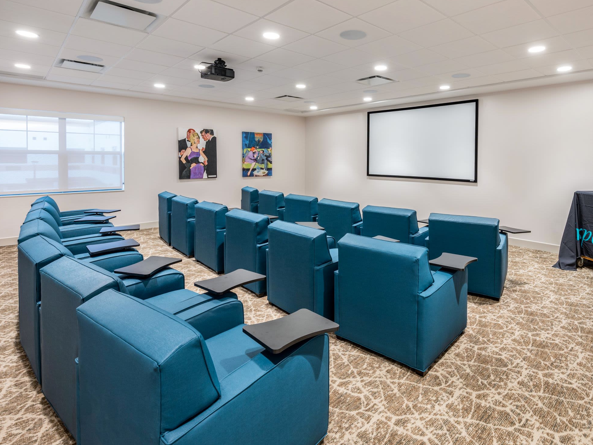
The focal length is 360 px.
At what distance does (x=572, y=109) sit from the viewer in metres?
5.42

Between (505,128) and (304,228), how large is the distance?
527 cm

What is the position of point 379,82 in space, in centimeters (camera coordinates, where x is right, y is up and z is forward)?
(141, 235, 589)

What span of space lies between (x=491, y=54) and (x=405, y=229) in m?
2.46

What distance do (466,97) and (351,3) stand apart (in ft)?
16.0

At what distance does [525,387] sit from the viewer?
7.42ft

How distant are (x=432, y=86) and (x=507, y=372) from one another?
5144mm

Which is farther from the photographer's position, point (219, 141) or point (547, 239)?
point (219, 141)

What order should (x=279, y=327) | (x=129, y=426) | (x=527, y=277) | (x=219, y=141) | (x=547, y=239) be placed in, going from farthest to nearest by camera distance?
(x=219, y=141), (x=547, y=239), (x=527, y=277), (x=279, y=327), (x=129, y=426)

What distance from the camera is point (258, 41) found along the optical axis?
4.06 meters

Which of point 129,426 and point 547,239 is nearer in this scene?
point 129,426

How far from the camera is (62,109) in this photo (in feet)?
23.1

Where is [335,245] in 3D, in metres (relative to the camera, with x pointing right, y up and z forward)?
(0.48, -0.27, 4.30)

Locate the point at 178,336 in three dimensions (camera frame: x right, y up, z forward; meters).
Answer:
(-0.37, -0.36, 1.19)

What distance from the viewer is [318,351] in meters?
1.75

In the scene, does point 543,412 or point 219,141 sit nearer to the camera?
point 543,412

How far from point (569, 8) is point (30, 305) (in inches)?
181

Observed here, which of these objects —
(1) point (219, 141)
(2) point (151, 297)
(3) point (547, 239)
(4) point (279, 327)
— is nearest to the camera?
(4) point (279, 327)

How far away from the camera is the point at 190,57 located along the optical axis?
4775 mm

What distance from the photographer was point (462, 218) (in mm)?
3720

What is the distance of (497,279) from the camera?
141 inches

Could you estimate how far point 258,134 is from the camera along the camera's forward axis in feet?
31.7

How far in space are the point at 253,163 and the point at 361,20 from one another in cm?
655
